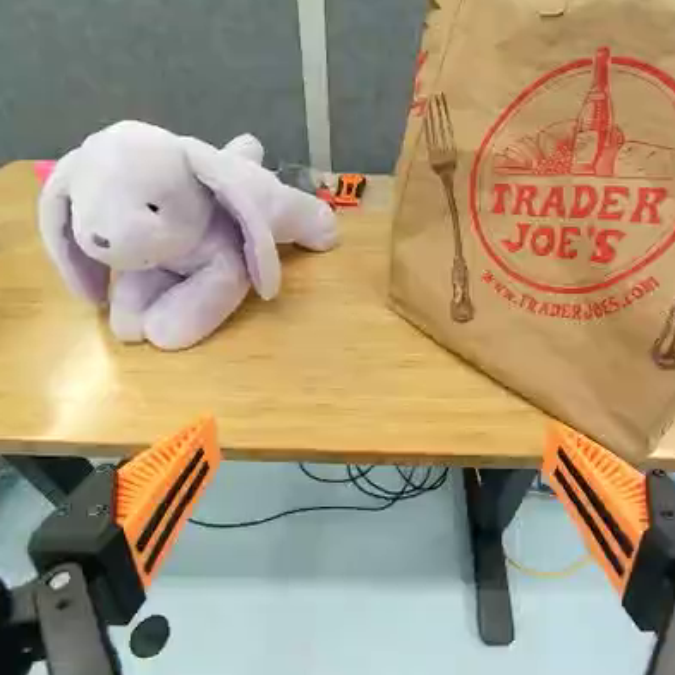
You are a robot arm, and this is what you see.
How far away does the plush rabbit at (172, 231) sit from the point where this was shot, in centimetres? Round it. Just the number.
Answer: 35
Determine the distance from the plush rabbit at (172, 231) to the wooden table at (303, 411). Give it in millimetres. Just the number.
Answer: 193
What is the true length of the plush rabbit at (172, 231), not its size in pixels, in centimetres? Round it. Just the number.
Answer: 27
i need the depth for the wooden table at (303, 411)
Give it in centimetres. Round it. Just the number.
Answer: 37
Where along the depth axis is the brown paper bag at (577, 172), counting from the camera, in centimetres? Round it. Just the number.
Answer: 34
